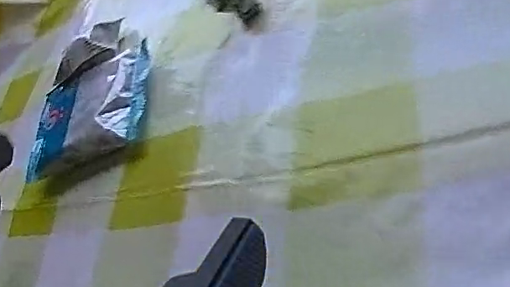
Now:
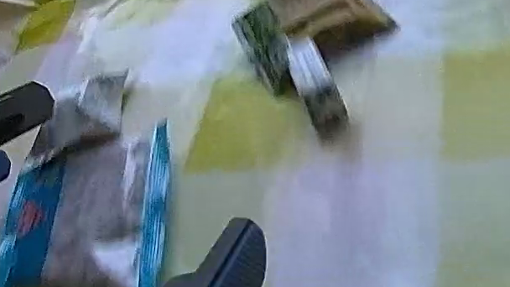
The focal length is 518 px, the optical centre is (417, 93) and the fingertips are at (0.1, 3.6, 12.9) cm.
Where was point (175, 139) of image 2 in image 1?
[152, 48]
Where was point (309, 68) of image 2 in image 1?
out of view
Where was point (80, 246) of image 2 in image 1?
[89, 120]
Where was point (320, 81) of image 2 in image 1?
out of view
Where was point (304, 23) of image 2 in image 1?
out of view
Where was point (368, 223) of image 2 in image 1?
[272, 68]
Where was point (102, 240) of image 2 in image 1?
[104, 113]
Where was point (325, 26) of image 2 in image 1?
out of view
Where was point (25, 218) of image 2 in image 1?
[51, 120]
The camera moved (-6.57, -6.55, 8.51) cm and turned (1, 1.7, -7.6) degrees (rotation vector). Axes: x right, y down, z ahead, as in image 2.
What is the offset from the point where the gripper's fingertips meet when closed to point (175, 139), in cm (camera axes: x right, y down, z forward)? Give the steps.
Same point in image 1: (152, 48)
Lens distortion: too large to triangulate
Estimated depth ≈ 22.0 cm
Right of the camera ≈ -11.1 cm
Down from the camera ≈ 2.2 cm
From the fingertips = (right, down, depth) - fingertips = (-11.1, 2.2, 22.0) - (0.1, 3.6, 12.9) = (-11.2, -1.4, 9.1) cm
Between the fingers? no
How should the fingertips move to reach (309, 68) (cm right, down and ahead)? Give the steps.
Same point in image 1: out of view, so can't triangulate
Estimated depth ≈ 20.5 cm
Right of the camera = (x - centre x) · depth / focal length = (309 - 417) · 20.5 / 518 = -4.3 cm
Down from the camera = (y - centre y) · depth / focal length = (68 - 93) · 20.5 / 518 = -1.0 cm
From the fingertips = (right, down, depth) - fingertips = (-4.3, -1.0, 20.5) - (0.1, 3.6, 12.9) = (-4.4, -4.6, 7.6) cm
Between the fingers? no
